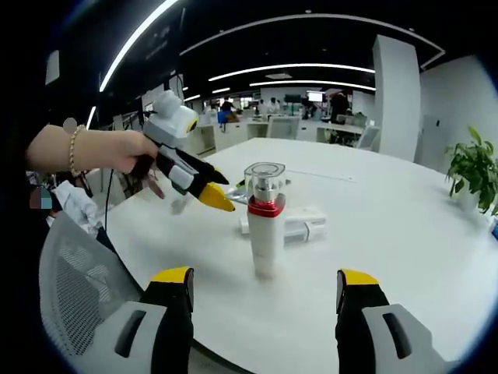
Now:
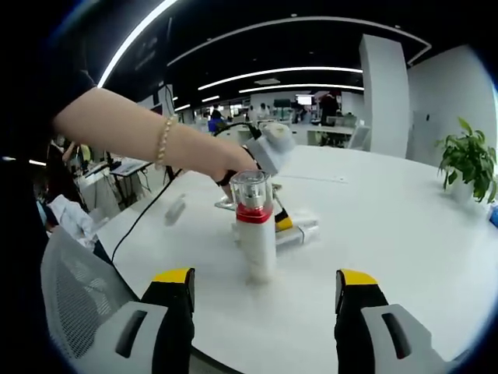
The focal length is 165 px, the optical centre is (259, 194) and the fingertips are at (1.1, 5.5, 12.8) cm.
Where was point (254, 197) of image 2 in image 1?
[268, 190]
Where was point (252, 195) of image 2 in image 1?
[265, 188]
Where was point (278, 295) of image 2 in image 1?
[282, 291]
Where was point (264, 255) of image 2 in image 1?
[272, 250]
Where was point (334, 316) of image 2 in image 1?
[336, 316]
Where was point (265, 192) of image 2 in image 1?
[278, 186]
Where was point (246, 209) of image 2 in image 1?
[258, 203]
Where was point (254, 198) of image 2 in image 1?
[267, 191]
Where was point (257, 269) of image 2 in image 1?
[264, 264]
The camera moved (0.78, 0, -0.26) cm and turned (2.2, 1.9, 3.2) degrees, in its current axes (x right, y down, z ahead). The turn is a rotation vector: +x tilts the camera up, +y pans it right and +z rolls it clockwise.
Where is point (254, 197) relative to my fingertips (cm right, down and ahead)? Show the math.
Match in image 1: (268, 190)
Lens distortion: small
Without the rotation = (268, 190) rotated by (-2.2, -1.9, -3.2) degrees = (262, 196)
Disparity in x = 262 - 254 = 8 px, too small to triangulate
Estimated depth ~ 17.2 cm
Right of the camera = (x - centre x) * depth / focal length = (254 - 259) * 17.2 / 165 = -0.5 cm
Down from the camera = (y - centre y) * depth / focal length = (197 - 194) * 17.2 / 165 = 0.3 cm
Offset = (right, down, depth) - fingertips = (-0.5, 0.3, 17.2) - (1.1, 5.5, 12.8) = (-1.6, -5.2, 4.4) cm
Would the fingertips close on that exact spot? no
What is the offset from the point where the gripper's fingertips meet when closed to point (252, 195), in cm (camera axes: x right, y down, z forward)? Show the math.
Match in image 1: (265, 188)
Lens distortion: small
Without the rotation = (265, 188) rotated by (-2.2, -1.9, -3.2) degrees = (259, 194)
Disparity in x = 259 - 252 = 7 px, too small to triangulate
Estimated depth ~ 17.1 cm
Right of the camera = (x - centre x) * depth / focal length = (252 - 259) * 17.1 / 165 = -0.7 cm
Down from the camera = (y - centre y) * depth / focal length = (195 - 194) * 17.1 / 165 = 0.1 cm
Offset = (right, down, depth) - fingertips = (-0.7, 0.1, 17.1) - (1.1, 5.5, 12.8) = (-1.8, -5.4, 4.3) cm
Would the fingertips close on that exact spot? no
